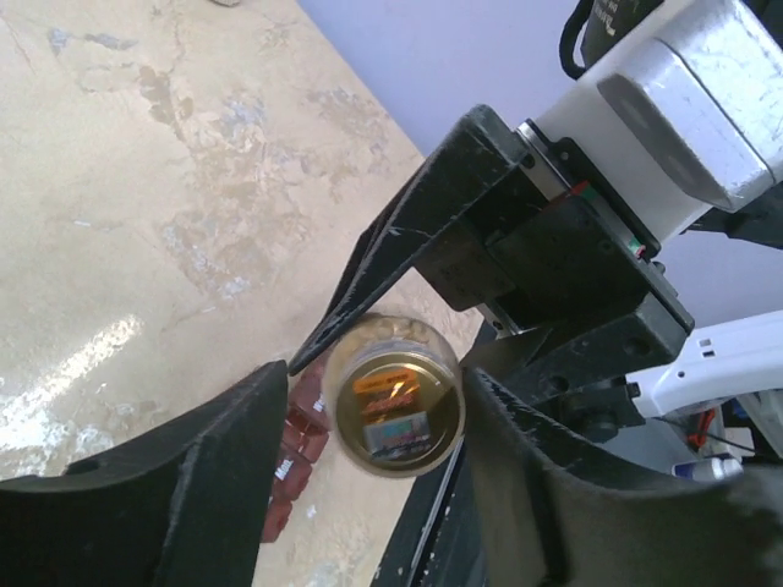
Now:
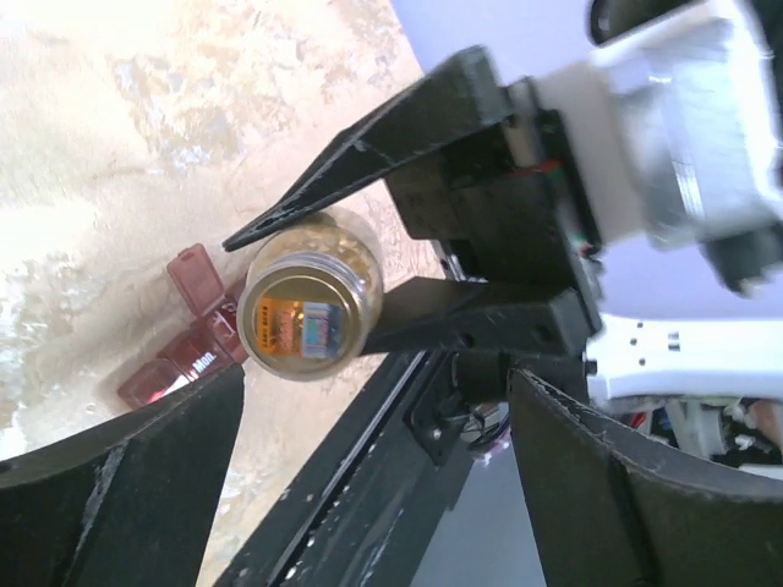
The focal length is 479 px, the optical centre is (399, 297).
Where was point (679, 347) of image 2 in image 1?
[713, 352]
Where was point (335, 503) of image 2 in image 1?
[425, 571]
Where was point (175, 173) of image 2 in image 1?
[225, 306]
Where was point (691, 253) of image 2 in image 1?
[711, 248]
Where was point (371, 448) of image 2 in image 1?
[446, 510]
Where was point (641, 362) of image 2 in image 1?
[680, 374]
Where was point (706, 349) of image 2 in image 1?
[743, 351]
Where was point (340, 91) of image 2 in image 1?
[346, 188]
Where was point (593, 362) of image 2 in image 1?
[634, 385]
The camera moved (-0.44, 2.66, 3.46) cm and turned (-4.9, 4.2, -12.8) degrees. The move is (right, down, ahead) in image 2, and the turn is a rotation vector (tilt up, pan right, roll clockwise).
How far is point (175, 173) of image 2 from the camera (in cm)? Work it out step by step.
Match in image 1: (225, 306)
Lens distortion: small
Without the rotation = (225, 306) rotated by (4.9, -4.2, 12.8) degrees = (190, 221)
Parallax in y = 221 − 173 = 48 px
Pixels from centre = 221 − 297 = -76 px
Depth = (focal length × move down − pixels from centre × move ahead) ÷ parallax = (479 × 2.66 − (-76) × 3.46) ÷ 48 = (1274.14 − (-262.96)) ÷ 48 = 1537.1 ÷ 48 = 32.0 cm
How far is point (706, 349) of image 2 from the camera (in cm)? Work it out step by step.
Match in image 1: (743, 351)
Lens distortion: small
Without the rotation = (743, 351) rotated by (4.9, -4.2, 12.8) degrees = (674, 375)
Parallax in x = 674 − 706 = -32 px
Pixels from centre = 674 − 399 = 275 px
Depth = (focal length × move right − pixels from centre × move ahead) ÷ parallax = (479 × (-0.44) − 275 × 3.46) ÷ (-32) = (-210.76 − 951.5) ÷ (-32) = -1162.26 ÷ (-32) = 36.3 cm
